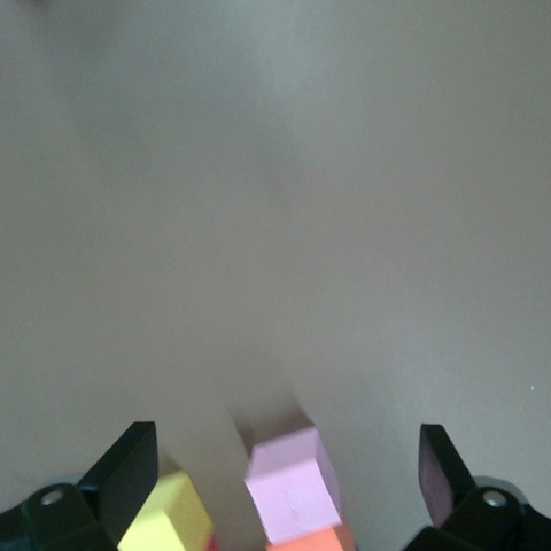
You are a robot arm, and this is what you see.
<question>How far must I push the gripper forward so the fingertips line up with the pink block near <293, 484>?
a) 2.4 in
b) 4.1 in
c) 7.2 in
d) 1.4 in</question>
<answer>c</answer>
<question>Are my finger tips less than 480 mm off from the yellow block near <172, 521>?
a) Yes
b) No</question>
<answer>a</answer>
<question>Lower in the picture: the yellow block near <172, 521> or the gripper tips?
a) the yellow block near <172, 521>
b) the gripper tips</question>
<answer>a</answer>
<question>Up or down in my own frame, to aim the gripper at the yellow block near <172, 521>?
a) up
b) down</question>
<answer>b</answer>
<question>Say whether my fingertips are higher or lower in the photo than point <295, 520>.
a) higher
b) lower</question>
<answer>a</answer>
